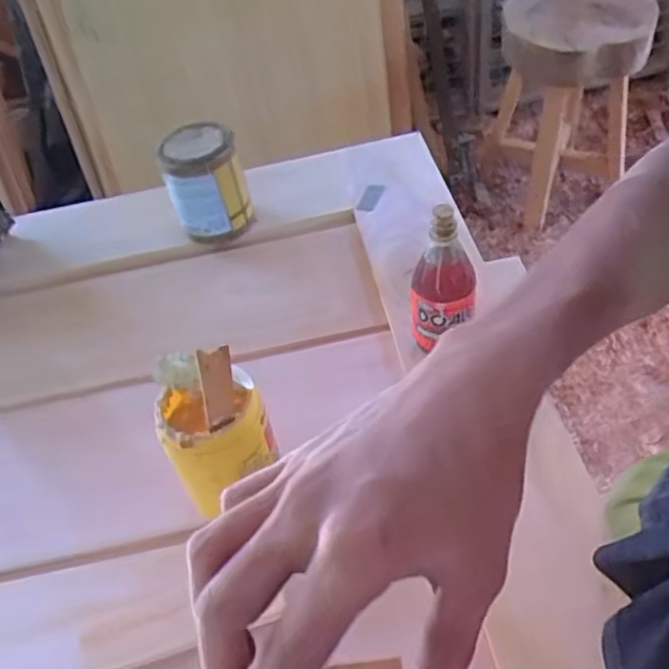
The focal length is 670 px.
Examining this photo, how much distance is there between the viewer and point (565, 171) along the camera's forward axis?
2.261 metres

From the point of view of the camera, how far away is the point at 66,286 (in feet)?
3.118

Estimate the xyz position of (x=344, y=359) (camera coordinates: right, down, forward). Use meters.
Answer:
(0.012, 0.030, 0.791)

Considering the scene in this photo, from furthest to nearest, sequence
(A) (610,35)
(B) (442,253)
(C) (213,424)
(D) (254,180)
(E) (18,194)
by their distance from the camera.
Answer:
(E) (18,194) → (A) (610,35) → (D) (254,180) → (B) (442,253) → (C) (213,424)

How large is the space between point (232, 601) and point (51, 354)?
2.326 feet

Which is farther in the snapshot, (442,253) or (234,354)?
(234,354)

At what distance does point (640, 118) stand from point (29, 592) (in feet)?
8.721

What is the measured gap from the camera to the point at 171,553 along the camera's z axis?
0.639 m

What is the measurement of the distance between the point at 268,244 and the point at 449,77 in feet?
5.602

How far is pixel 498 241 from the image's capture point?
7.443ft

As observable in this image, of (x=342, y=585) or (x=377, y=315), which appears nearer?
(x=342, y=585)

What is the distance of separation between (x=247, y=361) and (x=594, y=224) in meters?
0.515

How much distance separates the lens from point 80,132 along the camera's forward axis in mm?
2150

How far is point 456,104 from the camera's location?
2492 millimetres

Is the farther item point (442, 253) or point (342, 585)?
point (442, 253)

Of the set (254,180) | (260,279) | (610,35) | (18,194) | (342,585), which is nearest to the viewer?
(342,585)

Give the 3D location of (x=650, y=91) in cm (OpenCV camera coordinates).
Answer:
(120.7, -92.7, 255.6)

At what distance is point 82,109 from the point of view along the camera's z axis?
83.39 inches

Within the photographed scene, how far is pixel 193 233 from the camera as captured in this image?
3.107 ft

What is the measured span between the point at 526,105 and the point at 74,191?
65.20 inches

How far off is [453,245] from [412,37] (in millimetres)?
2163

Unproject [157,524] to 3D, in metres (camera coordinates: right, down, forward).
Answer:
(-0.175, 0.188, 0.662)

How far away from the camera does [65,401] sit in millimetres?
793
